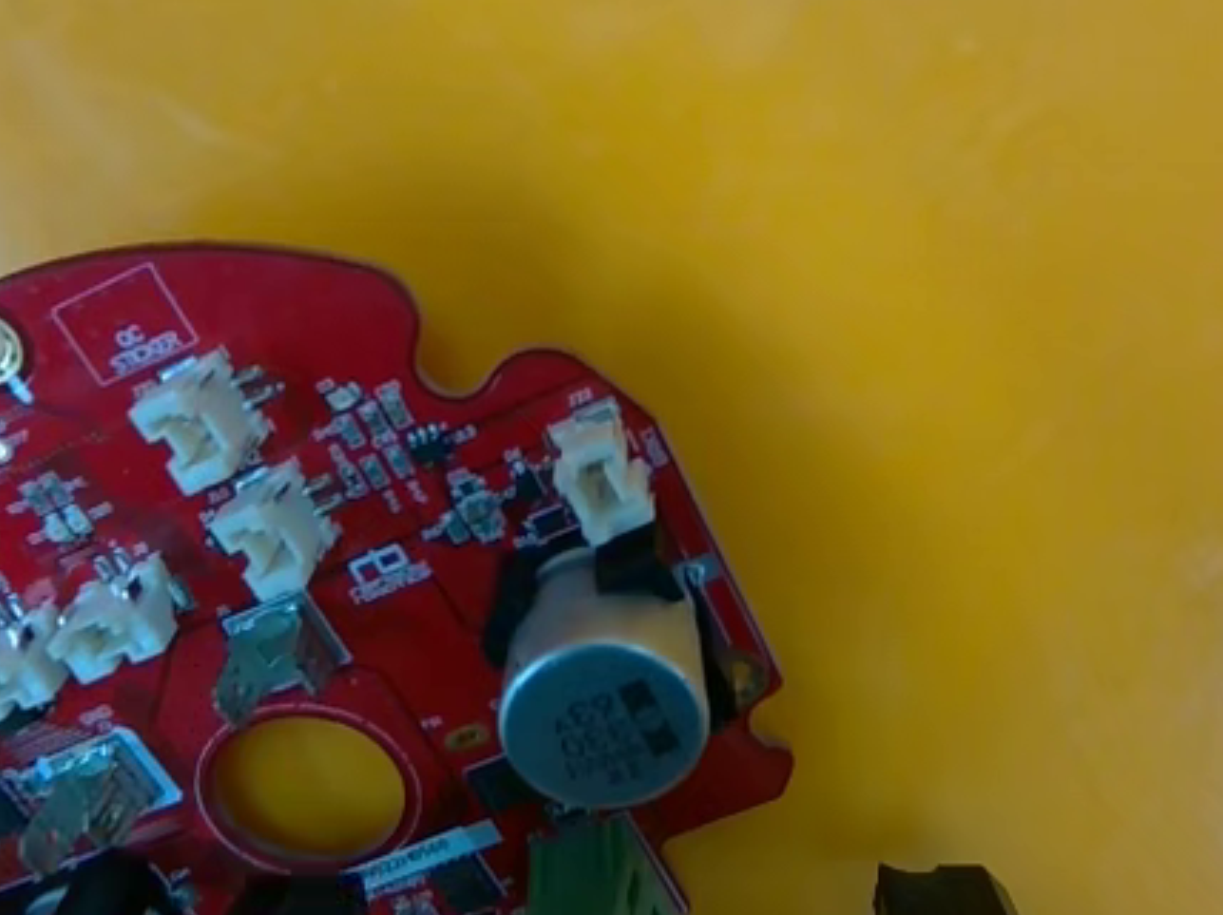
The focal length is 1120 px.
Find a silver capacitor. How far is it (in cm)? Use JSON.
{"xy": [585, 699], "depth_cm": 8.3}
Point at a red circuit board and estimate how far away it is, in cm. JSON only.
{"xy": [334, 369], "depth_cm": 9.0}
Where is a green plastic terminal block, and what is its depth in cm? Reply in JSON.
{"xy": [600, 913], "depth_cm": 9.9}
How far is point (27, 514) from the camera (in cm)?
9.4
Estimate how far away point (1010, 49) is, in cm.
9.4
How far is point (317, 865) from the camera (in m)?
0.110
